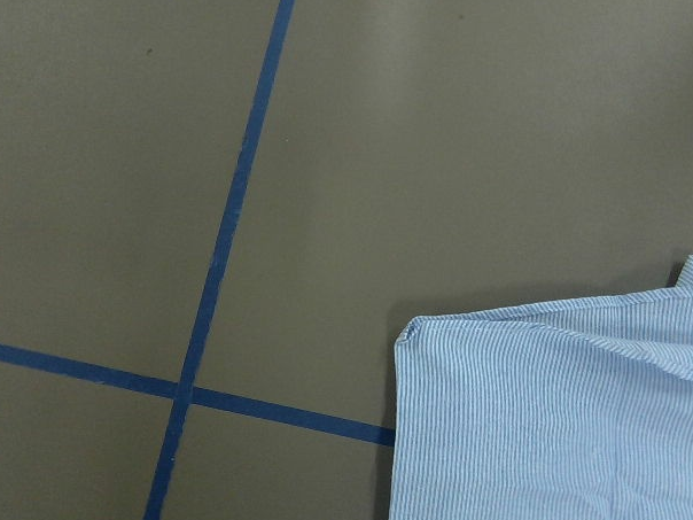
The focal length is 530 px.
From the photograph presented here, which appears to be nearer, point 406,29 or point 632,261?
point 632,261

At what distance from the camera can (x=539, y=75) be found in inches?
14.20

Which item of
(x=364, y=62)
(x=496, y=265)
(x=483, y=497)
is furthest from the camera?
(x=364, y=62)

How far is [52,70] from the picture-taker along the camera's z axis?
0.35 m

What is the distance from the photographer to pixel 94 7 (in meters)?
0.36

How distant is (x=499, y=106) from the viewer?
35.6 cm

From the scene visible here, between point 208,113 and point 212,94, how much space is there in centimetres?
1.3

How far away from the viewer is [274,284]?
1.090 ft

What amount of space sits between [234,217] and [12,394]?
0.551ft

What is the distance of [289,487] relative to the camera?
0.31m

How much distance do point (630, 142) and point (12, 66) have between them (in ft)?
1.35

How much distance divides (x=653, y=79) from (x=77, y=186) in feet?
1.27

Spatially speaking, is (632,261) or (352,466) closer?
(352,466)

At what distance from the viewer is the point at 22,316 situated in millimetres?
326

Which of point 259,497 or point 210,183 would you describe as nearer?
point 259,497

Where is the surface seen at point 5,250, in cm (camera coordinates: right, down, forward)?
(-21.2, -0.6, 33.2)

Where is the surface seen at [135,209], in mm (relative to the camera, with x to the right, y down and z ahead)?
(-133, -32, 339)

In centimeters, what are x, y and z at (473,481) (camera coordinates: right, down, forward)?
(7.4, 13.0, 31.0)

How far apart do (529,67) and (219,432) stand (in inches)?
12.19

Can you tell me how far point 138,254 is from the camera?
1.095ft

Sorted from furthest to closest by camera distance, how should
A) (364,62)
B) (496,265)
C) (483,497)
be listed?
(364,62)
(496,265)
(483,497)

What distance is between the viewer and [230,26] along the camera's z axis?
0.36 meters

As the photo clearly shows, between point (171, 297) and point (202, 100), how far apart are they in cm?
13.1
